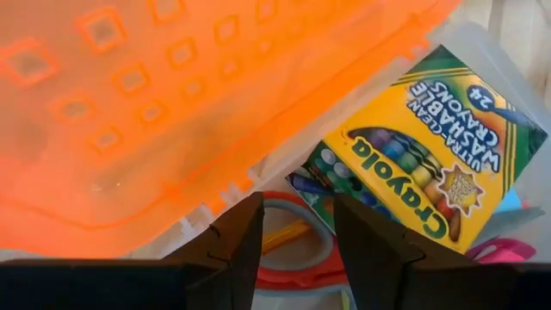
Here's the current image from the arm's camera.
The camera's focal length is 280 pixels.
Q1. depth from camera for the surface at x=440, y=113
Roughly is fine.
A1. The depth is 0.17 meters.

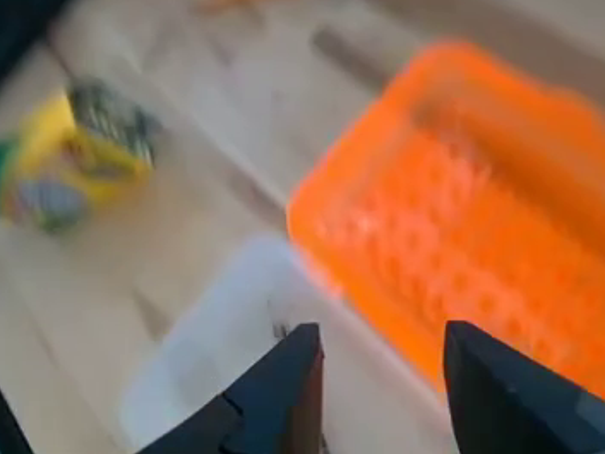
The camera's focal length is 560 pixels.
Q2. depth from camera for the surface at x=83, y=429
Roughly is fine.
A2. The depth is 0.36 meters.

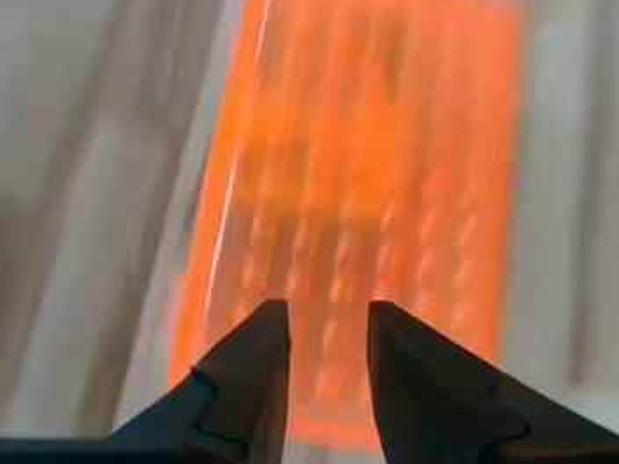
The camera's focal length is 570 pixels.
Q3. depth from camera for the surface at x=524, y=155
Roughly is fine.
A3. The depth is 0.31 meters.

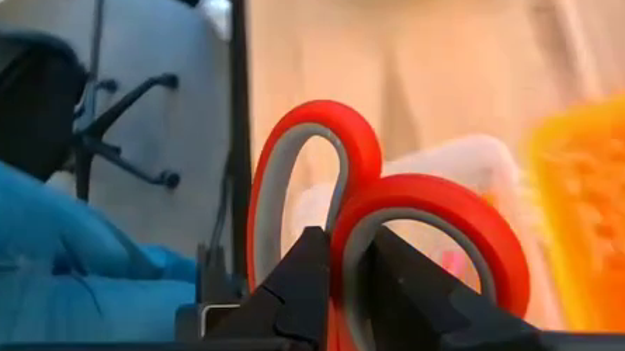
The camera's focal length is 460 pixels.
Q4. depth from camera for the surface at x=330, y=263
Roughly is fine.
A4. The depth is 0.09 meters.

